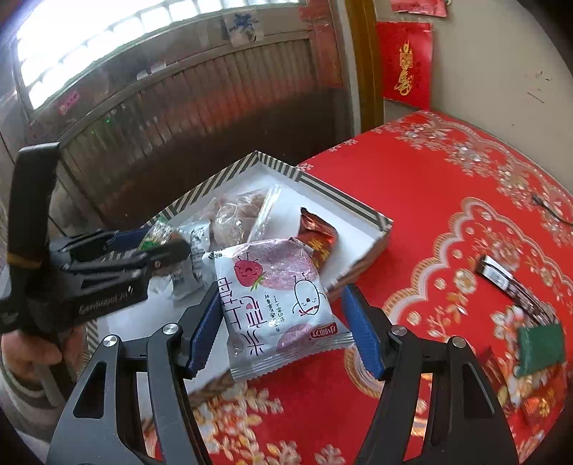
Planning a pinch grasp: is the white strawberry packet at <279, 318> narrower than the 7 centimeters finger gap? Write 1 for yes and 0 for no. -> 1
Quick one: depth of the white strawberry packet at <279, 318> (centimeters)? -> 9.7
